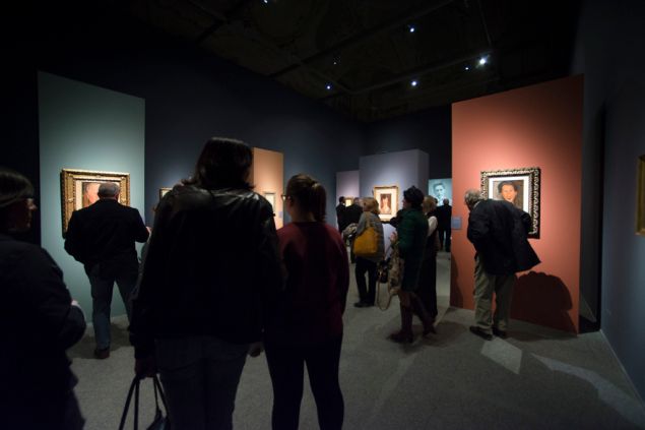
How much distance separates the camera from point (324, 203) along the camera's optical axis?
1816mm

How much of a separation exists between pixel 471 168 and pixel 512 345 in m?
2.77

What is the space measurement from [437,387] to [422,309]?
3.68 ft

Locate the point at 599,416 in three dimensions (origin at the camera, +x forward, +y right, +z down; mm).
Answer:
(2498, 2347, 1702)

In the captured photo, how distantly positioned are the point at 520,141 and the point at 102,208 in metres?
5.85

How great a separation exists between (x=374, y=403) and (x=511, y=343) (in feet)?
7.49

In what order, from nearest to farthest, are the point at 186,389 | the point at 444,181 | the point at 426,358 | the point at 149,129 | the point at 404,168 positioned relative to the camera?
the point at 186,389 < the point at 426,358 < the point at 149,129 < the point at 404,168 < the point at 444,181

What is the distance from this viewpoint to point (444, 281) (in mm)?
7137

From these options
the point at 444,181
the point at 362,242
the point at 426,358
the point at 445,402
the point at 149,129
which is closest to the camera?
the point at 445,402

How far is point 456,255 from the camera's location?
515 cm

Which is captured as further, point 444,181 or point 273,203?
point 444,181

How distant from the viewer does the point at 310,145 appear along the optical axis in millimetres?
10859

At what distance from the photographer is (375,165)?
355 inches

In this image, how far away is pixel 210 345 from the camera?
131cm

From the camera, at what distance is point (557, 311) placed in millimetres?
4281

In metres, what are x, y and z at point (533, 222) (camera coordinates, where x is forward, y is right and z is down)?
(4.43, 3.17, 0.11)

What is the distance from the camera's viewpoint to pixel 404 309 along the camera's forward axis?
3.73m

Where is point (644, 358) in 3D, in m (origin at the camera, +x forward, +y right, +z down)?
(2.65, 2.89, 1.29)

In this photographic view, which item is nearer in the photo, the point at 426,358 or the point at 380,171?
the point at 426,358

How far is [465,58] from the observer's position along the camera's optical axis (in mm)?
7820

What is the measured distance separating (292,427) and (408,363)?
2099mm

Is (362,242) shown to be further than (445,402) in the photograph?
Yes

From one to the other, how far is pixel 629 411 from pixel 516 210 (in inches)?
88.2
